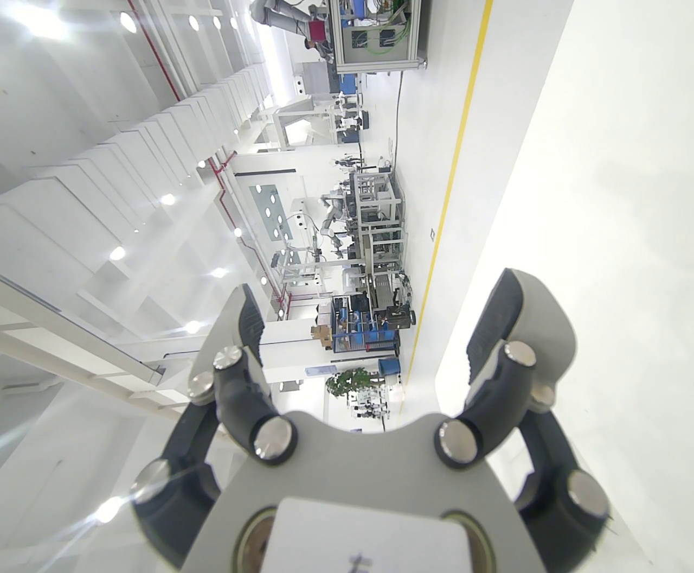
Q: I'd like the distance from the camera to the spot at pixel (160, 187).
A: 5.09m
Q: How long would a straight line from the spot at pixel (366, 284) to the spot at pixel (629, 174) be?
A: 4.78m
Q: nearer the camera? the spot at pixel (366, 284) or the spot at pixel (629, 174)
A: the spot at pixel (629, 174)
Q: What's the depth of the spot at pixel (438, 139) in this frame?
A: 2.37m
